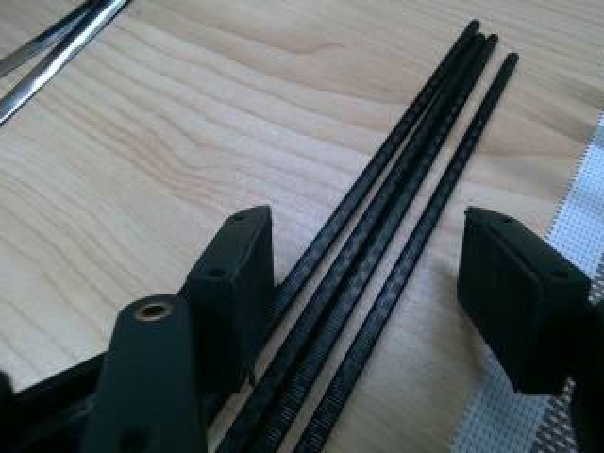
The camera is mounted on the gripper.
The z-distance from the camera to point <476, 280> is 8.2 cm.
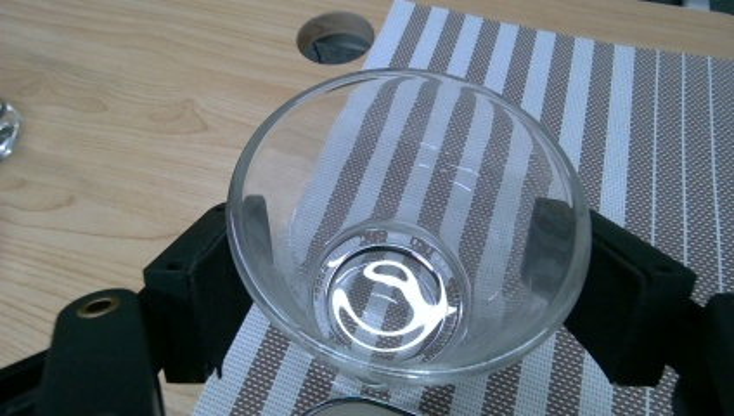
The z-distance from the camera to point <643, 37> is 22.7 cm.
